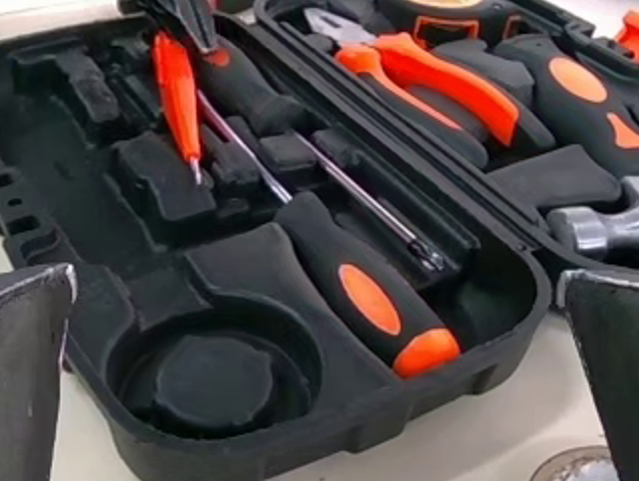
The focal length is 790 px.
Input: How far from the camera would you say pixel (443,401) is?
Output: 22.0 cm
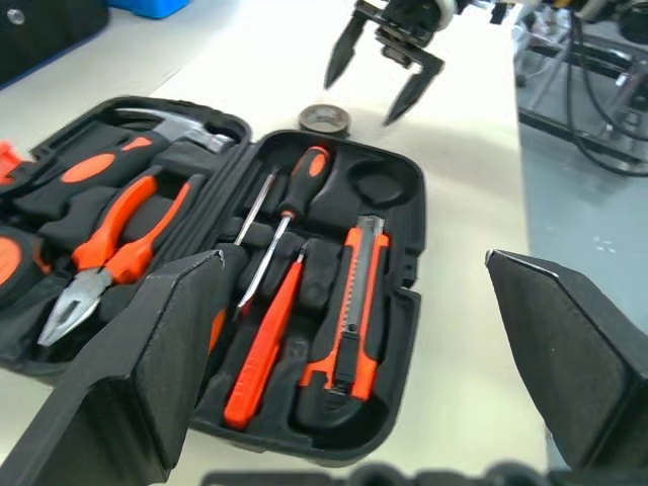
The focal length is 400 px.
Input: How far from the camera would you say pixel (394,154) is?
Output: 33.8 cm
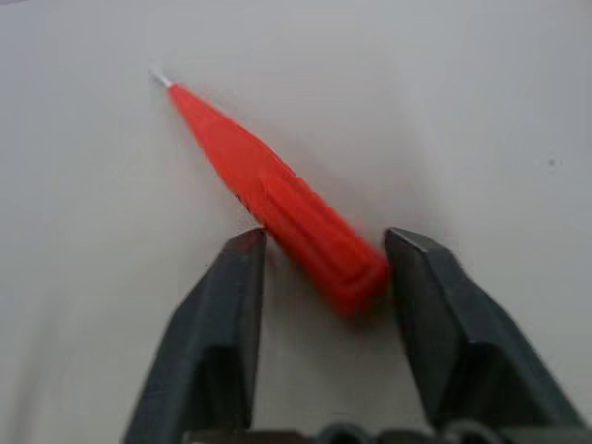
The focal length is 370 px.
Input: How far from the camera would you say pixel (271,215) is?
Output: 10.4 cm
